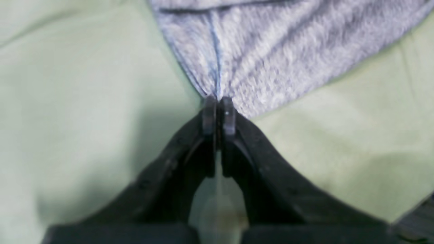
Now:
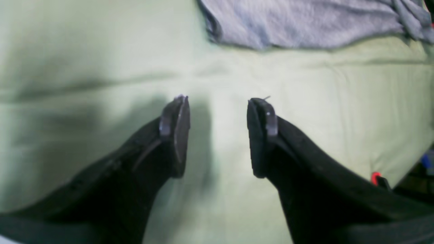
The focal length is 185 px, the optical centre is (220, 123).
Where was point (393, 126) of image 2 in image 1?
out of view
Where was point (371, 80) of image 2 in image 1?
out of view
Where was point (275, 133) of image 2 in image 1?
on the gripper
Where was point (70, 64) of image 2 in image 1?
out of view
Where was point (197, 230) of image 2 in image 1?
hidden
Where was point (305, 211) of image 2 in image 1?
on the gripper
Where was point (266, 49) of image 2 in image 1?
out of view
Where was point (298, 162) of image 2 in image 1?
on the gripper
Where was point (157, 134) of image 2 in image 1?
on the gripper
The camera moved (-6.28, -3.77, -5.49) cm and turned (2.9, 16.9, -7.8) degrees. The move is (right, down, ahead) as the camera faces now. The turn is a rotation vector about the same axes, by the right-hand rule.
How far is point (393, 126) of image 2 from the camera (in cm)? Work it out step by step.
Match in image 1: out of view, so can't triangulate
Depth by eye ≈ 28.8 cm
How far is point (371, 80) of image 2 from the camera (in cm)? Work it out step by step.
Match in image 1: out of view, so can't triangulate
Depth by eye ≈ 26.2 cm
